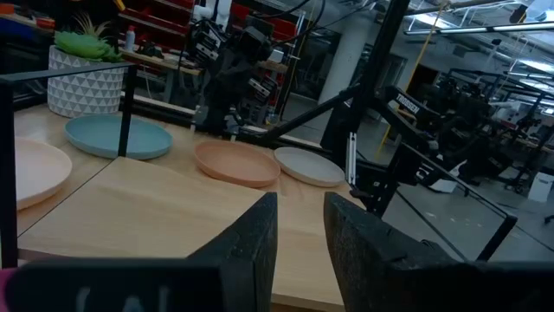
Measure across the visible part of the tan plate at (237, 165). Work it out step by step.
True span ≈ 18.6 cm
Edge pixels: (195, 153), (278, 173)
Span in the image = √((278 − 195)² + (173 − 153)²) = 85 px
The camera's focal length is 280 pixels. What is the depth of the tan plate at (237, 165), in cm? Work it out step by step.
Depth = focal length × true span / span in the image = 280 × 18.6 / 85 = 61.3 cm
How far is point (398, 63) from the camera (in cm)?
396.3
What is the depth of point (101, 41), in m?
0.597
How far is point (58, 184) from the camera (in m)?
0.361
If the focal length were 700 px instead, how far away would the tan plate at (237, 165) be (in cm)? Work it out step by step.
Depth = focal length × true span / span in the image = 700 × 18.6 / 85 = 153.2 cm
